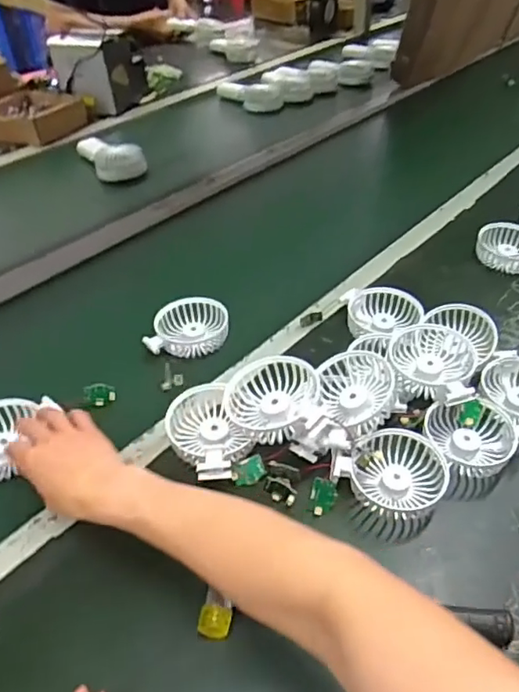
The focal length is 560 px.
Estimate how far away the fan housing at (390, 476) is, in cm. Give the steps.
Edges: (331, 472), (449, 471)
Actual size ≈ 11.1 cm
Apparent size = √((449 − 331)² + (472 − 471)²) = 118 px
Depth = focal length × actual size / apparent size = 560 × 11.1 / 118 = 52.7 cm
